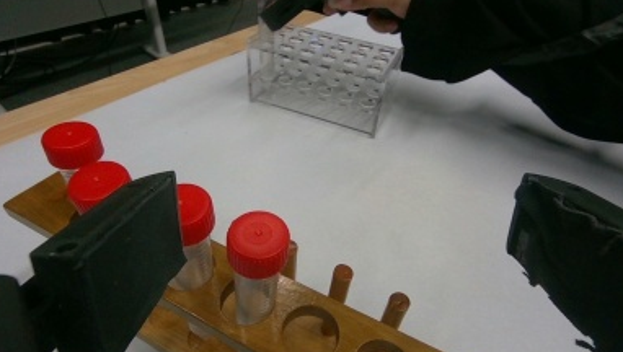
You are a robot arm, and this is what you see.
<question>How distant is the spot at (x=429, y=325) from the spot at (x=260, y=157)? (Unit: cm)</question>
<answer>20.8 centimetres</answer>
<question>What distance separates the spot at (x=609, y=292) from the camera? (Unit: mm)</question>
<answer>63 millimetres</answer>
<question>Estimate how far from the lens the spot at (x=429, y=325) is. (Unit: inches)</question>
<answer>9.1 inches</answer>
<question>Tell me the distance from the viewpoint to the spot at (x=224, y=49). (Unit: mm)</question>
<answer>568 millimetres</answer>
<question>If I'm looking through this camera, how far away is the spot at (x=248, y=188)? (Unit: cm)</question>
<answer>31.5 centimetres</answer>
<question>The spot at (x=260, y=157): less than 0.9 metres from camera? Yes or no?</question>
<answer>Yes</answer>
